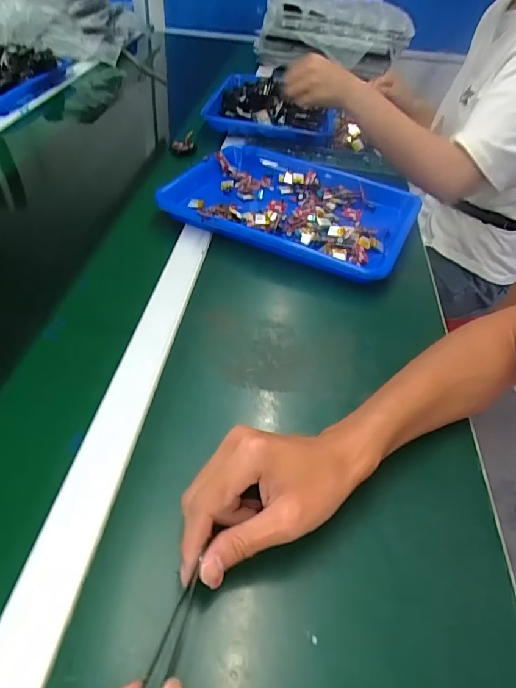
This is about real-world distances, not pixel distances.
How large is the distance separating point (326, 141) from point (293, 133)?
0.074 metres

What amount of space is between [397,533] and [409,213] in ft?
1.532

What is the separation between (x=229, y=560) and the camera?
0.290 m

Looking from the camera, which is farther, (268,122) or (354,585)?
(268,122)

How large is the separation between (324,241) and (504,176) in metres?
0.348

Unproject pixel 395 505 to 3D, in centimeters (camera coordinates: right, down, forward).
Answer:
(10.8, 12.7, 35.9)

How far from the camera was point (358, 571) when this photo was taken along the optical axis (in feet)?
1.057

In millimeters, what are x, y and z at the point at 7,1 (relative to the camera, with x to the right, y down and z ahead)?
(-576, -786, 1046)

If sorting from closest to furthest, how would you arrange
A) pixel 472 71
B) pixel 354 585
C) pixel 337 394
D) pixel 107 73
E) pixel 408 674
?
pixel 408 674
pixel 354 585
pixel 337 394
pixel 472 71
pixel 107 73

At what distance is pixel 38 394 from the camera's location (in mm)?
463

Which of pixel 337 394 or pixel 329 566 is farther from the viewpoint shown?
pixel 337 394

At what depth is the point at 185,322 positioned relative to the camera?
1.562ft

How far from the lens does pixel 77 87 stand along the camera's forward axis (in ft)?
3.781

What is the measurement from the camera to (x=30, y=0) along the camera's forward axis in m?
1.057

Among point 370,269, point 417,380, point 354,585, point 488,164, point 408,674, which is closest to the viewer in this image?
point 408,674

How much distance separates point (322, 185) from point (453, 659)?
2.027 feet

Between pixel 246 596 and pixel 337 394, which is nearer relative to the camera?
pixel 246 596

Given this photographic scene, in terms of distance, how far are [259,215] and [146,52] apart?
1147mm

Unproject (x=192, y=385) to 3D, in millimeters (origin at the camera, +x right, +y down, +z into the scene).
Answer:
(-60, 38, 419)

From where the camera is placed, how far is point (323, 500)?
0.304 m

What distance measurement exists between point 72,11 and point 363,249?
98.3 centimetres

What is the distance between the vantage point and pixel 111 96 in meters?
1.260

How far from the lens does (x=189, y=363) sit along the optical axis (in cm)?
43.7
